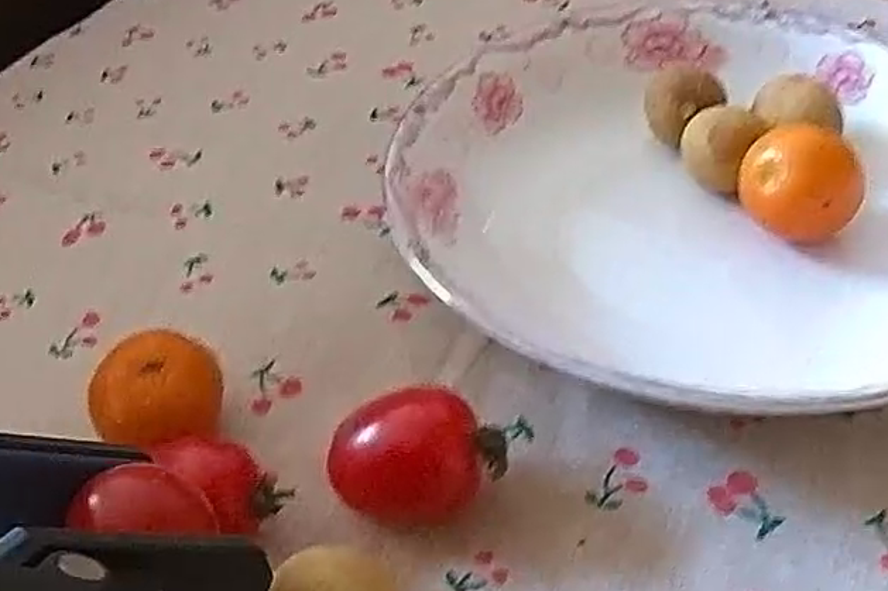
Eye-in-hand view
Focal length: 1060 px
### How wide is the small orange located at 801,174, so I know how far to open the claw? Round it. Say it as you would aloud.
three centimetres

### Estimate the distance from the camera to the small orange located at 801,174. Round it. Say it as you would aloud.
twenty-seven centimetres

### Compute the depth of the white floral plate in camera coordinates. Round it. Say it as you would aloud.
thirty centimetres

